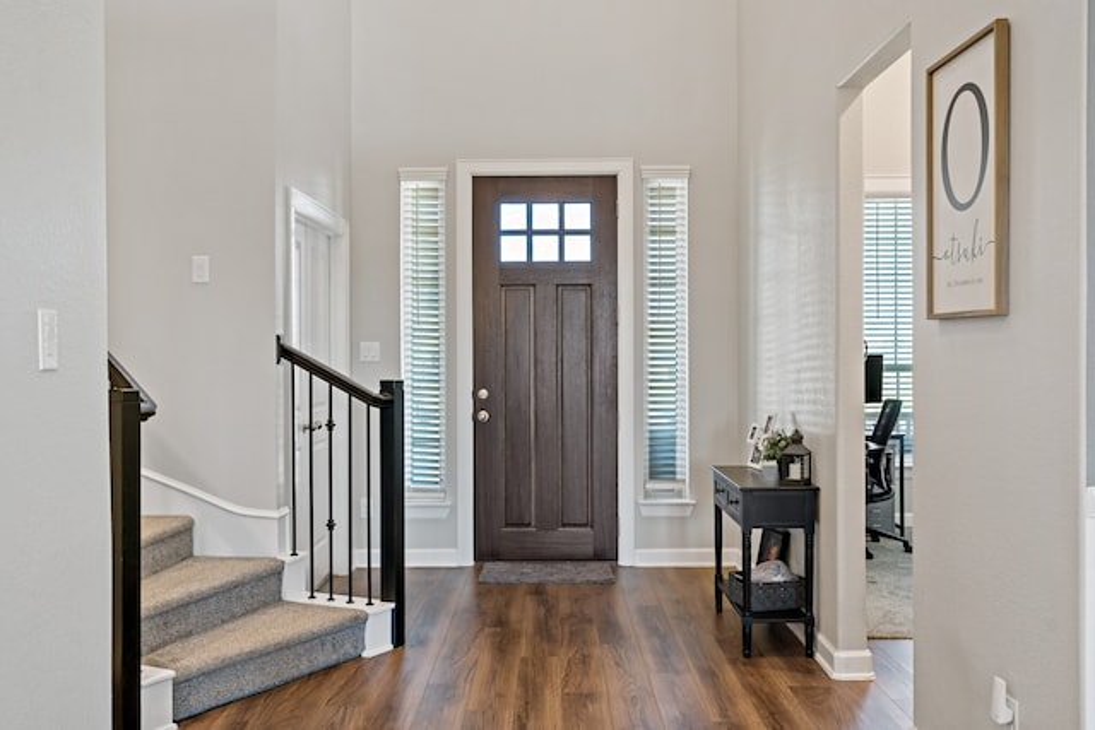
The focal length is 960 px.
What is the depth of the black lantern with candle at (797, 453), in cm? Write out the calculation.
Endpoints: (795, 429), (794, 484)
Actual size: about 23.1 cm
Size in the image = sqrt((795 - 794)^2 + (484 - 429)^2) = 55 px
Depth = focal length * actual size / size in the image = 960 * 23.1 / 55 = 403.2 cm
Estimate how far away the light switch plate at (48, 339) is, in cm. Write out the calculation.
Endpoints: (47, 308), (47, 371)
Actual size: about 12.1 cm
Size in the image = 371 - 308 = 63 px
Depth = focal length * actual size / size in the image = 960 * 12.1 / 63 = 184.4 cm
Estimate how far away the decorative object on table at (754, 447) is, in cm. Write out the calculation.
Endpoints: (754, 423), (752, 466)
Actual size: about 20.1 cm
Size in the image = sqrt((754 - 752)^2 + (466 - 423)^2) = 43 px
Depth = focal length * actual size / size in the image = 960 * 20.1 / 43 = 448.7 cm
